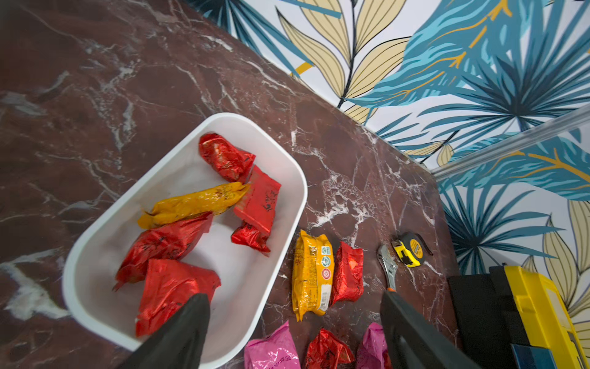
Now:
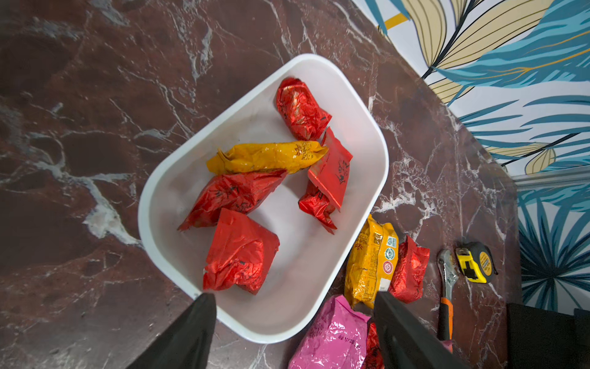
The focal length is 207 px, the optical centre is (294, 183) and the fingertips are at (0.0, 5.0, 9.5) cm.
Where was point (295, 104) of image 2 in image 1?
[218, 153]
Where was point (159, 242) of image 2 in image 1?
[91, 306]
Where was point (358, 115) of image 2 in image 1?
[276, 152]
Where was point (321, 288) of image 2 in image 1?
[256, 309]
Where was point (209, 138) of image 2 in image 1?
[134, 198]
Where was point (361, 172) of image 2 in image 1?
[287, 198]
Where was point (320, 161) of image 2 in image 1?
[245, 197]
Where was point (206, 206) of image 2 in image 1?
[134, 261]
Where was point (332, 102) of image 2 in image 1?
[253, 144]
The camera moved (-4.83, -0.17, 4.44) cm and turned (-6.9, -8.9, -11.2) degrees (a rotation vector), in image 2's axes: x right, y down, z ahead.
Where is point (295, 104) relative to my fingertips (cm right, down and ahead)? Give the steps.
In image 1: (218, 153)
Lens distortion: small
Without the rotation = (218, 153) rotated by (6.9, 8.9, 11.2) degrees = (260, 118)
Parallax in x = 260 - 295 = -35 px
Pixels from centre = 260 - 294 = -34 px
Depth = (focal length * move right - pixels from centre * move ahead) / parallax = (207 * (-4.83) - (-34) * 4.44) / (-35) = (-999.81 - (-150.96)) / (-35) = -848.85 / (-35) = 24.3 cm
Right of the camera ≈ 0.2 cm
Down from the camera ≈ -8.8 cm
From the fingertips = (right, down, depth) - fingertips = (0.2, -8.8, 24.3) - (0.0, 5.0, 9.5) = (0.2, -13.8, 14.8) cm
Between the fingers? no
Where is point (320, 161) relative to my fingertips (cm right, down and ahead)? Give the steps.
In image 1: (245, 197)
Lens distortion: small
Without the rotation = (245, 197) rotated by (6.9, 8.9, 11.2) degrees = (278, 166)
Parallax in x = 278 - 320 = -42 px
Pixels from centre = 278 - 294 = -16 px
Depth = (focal length * move right - pixels from centre * move ahead) / parallax = (207 * (-4.83) - (-16) * 4.44) / (-42) = (-999.81 - (-71.04)) / (-42) = -928.77 / (-42) = 22.1 cm
Right of the camera ≈ 2.8 cm
Down from the camera ≈ -2.2 cm
From the fingertips = (right, down, depth) - fingertips = (2.8, -2.2, 22.1) - (0.0, 5.0, 9.5) = (2.8, -7.2, 12.6) cm
Between the fingers? no
